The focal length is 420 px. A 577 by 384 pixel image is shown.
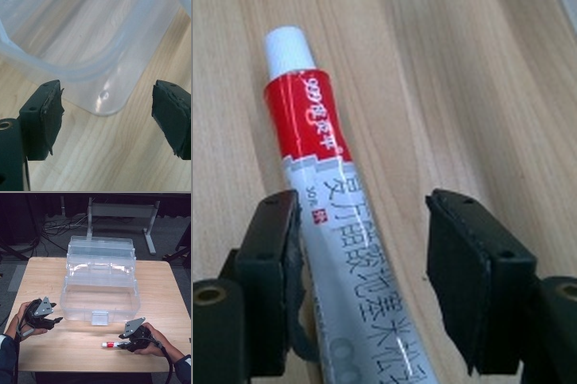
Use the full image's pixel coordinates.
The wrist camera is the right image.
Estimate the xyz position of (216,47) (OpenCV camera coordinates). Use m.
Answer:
(-0.058, -0.050, 0.137)

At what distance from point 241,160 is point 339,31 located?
0.06 metres

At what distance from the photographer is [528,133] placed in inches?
5.70

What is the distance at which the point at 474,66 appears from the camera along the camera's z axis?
5.88 inches

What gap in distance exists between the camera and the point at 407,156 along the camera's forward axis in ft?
0.45

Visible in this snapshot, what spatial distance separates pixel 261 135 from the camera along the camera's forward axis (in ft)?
0.43

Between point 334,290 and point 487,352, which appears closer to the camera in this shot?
point 487,352

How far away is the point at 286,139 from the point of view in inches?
4.45

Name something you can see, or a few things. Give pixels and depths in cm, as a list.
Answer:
- tube (332,242): 10.5 cm

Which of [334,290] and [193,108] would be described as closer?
[334,290]

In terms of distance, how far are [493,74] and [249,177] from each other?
90 mm

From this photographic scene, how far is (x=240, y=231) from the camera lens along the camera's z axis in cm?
12.1

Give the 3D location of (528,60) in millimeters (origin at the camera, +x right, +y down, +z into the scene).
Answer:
(49, -46, 153)

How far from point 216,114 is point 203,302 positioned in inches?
3.33

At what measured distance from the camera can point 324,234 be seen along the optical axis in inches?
4.14

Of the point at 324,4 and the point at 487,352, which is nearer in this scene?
the point at 487,352

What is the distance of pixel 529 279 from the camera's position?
7.3 cm
